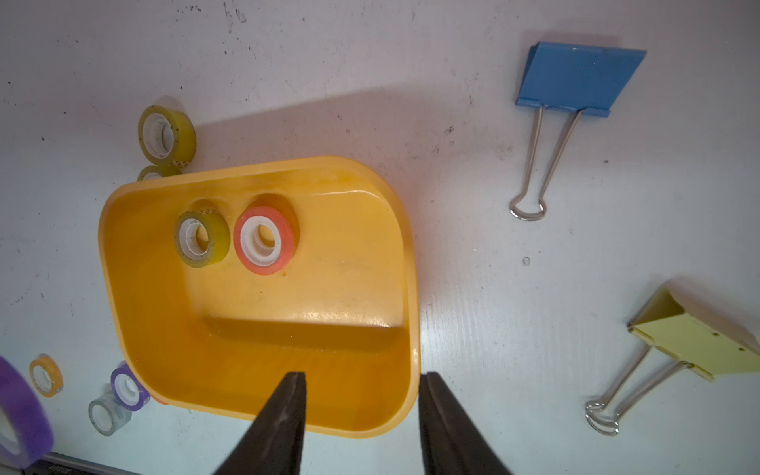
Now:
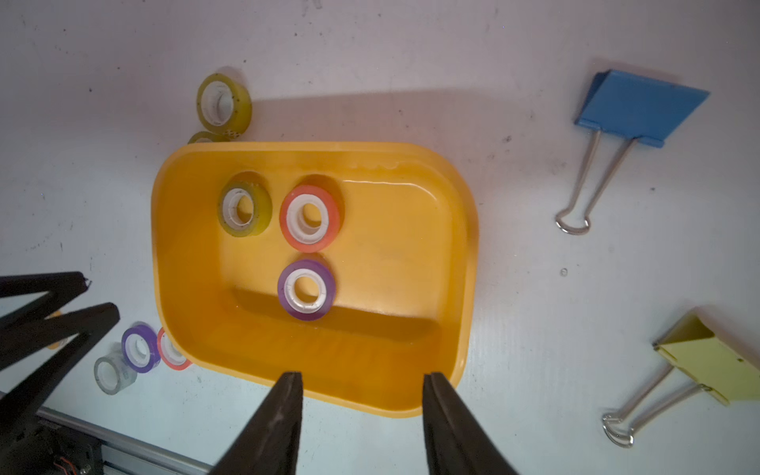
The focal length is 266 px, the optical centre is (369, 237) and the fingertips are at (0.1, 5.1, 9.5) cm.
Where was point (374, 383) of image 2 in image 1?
[347, 402]
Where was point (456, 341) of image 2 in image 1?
[409, 347]
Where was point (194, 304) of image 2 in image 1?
[164, 342]
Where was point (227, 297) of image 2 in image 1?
[200, 327]
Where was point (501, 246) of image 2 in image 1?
[459, 242]
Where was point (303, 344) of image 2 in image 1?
[277, 368]
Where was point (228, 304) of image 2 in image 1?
[202, 334]
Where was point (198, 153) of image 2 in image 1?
[137, 192]
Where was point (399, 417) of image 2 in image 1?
[371, 436]
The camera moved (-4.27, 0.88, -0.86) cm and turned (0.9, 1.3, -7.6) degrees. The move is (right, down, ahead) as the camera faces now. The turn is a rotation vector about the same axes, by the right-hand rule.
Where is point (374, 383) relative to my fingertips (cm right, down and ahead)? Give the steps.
Same point in image 1: (347, 402)
Lens distortion: small
Corrected for the turn = (347, 402) rotated by (-0.9, -1.3, 7.6) degrees = (318, 404)
Shift in x = 318 - 374 = -56 px
Pixels from centre = 318 - 369 = -51 px
Depth = (focal length × move right - pixels from centre × move ahead) / shift = (266 × (-4.27) - (-51) × (-0.86)) / (-56) = (-1135.82 - 43.86) / (-56) = -1179.68 / (-56) = 21.1 cm
Right of the camera ≈ 0.4 cm
Down from the camera ≈ 10.8 cm
From the fingertips = (right, down, depth) - fingertips = (0.4, 10.8, 21.1) - (0.1, 5.1, 9.5) = (0.3, 5.7, 11.6) cm
If I closed now, would that point be between the fingertips? no
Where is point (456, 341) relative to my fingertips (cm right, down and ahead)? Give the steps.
Same point in image 1: (409, 347)
Lens distortion: small
Corrected for the turn = (409, 347) rotated by (-0.9, -1.3, 7.6) degrees = (388, 356)
Shift in x = 388 - 456 = -68 px
Pixels from centre = 388 - 369 = 19 px
Depth = (focal length × move right - pixels from centre × move ahead) / shift = (266 × (-4.27) - 19 × (-0.86)) / (-68) = (-1135.82 - (-16.34)) / (-68) = -1119.48 / (-68) = 16.5 cm
Right of the camera ≈ 5.4 cm
Down from the camera ≈ 6.0 cm
From the fingertips = (right, down, depth) - fingertips = (5.4, 6.0, 16.5) - (0.1, 5.1, 9.5) = (5.3, 0.9, 7.0) cm
If I closed now, would that point be between the fingertips? no
